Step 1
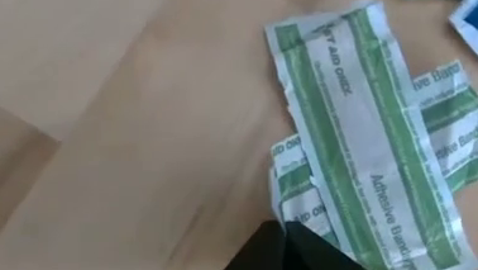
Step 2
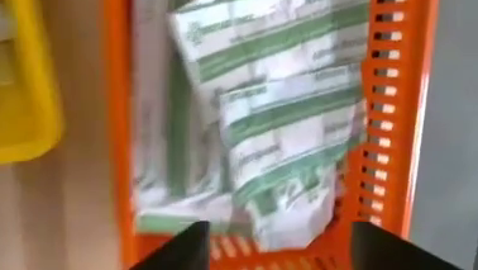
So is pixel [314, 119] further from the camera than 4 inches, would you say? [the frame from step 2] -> yes
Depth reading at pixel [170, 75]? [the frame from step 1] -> 4.6 inches
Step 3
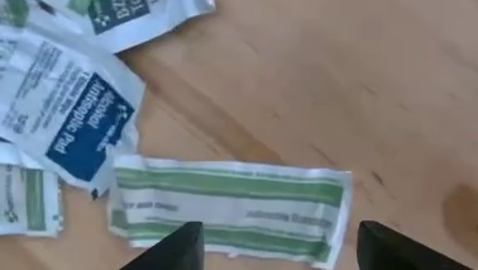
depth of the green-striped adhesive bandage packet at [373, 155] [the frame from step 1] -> 4.6 inches
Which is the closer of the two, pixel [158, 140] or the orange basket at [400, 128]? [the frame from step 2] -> pixel [158, 140]
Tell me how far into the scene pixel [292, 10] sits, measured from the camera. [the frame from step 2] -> 5.6 inches
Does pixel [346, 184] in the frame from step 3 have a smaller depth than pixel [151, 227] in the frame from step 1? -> no
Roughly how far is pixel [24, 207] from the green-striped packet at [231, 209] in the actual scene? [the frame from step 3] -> 3.2 inches
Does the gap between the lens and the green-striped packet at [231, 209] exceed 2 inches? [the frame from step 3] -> yes
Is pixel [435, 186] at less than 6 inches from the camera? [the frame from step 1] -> yes
